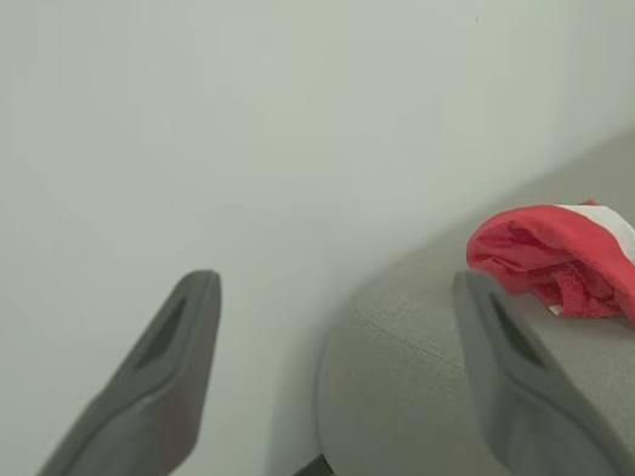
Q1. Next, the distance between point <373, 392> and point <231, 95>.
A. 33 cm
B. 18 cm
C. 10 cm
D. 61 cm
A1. A.

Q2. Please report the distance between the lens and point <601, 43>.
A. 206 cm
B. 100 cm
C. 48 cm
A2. B.

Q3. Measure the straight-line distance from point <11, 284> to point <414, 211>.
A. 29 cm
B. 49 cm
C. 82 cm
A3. B.

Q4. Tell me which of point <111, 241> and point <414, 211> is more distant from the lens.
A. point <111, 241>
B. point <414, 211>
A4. B.

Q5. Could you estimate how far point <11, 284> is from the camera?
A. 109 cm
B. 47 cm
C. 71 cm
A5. B.

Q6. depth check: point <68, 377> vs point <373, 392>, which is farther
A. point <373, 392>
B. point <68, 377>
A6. A.

